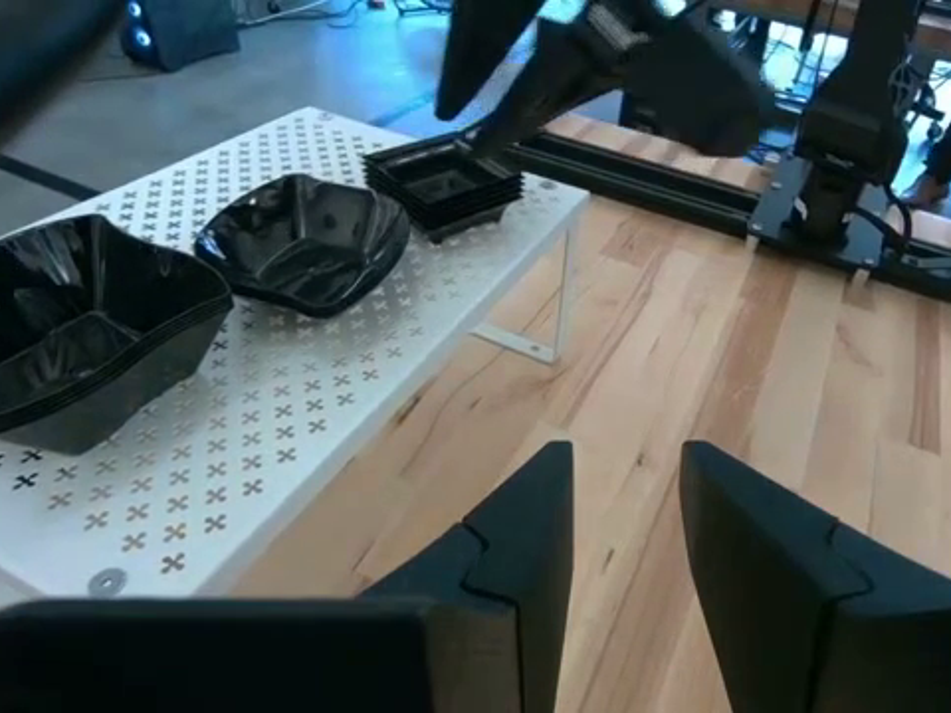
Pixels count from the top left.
Measured from the fingertips in the gripper frame, the glossy black dish near (x=302, y=244) lies 6 inches to the left, 0 inches up and 8 inches forward.
From the wrist cam's viewpoint, getting the tool on the white perforated rack near (x=143, y=517) means going down.
Relative to the jaws, the side-to-side position of the white perforated rack near (x=143, y=517) is 6 inches to the left.
Counting only the direction the gripper points, the white perforated rack near (x=143, y=517) is ahead of the jaw tips by 3 inches.
